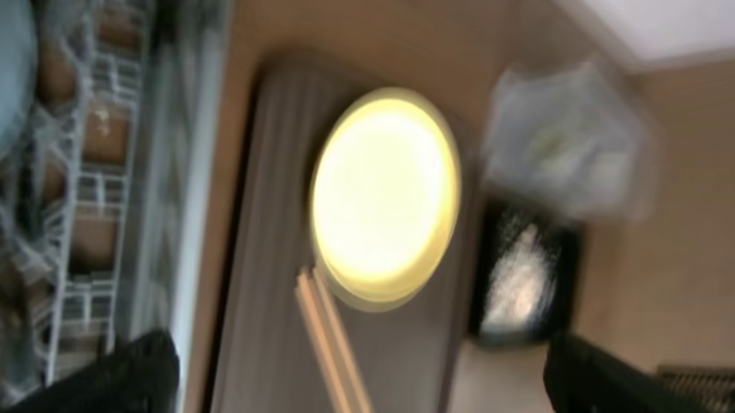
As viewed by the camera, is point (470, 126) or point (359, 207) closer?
point (359, 207)

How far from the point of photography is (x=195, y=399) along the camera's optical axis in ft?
0.947

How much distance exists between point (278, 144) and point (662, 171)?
87.9 centimetres

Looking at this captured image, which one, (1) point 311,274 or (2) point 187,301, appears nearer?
(2) point 187,301

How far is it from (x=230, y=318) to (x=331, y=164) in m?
0.147

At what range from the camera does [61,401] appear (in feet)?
0.207

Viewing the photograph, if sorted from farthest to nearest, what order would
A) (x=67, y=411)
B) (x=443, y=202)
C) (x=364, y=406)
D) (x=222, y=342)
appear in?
(x=443, y=202)
(x=364, y=406)
(x=222, y=342)
(x=67, y=411)

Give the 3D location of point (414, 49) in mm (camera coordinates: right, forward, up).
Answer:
(48, 419, 159)

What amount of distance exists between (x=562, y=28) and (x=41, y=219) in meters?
0.696

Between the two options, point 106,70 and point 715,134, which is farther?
point 715,134

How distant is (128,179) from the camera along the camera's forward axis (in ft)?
0.780

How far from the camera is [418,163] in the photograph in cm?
42.4

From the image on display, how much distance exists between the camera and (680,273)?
838 mm

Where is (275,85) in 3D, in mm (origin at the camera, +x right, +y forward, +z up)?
(-70, 313, 93)

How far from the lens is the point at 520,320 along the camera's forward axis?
603 millimetres

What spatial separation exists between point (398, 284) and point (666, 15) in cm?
69.3

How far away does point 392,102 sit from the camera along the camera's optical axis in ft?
1.292

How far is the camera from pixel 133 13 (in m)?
0.235

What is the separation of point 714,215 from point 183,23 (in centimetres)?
97.5

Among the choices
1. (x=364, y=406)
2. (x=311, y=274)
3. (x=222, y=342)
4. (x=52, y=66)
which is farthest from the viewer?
(x=364, y=406)

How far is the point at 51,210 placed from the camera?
0.215 metres

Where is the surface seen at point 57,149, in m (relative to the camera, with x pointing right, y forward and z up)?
(-0.167, 0.215, 0.031)

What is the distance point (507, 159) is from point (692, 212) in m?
0.557
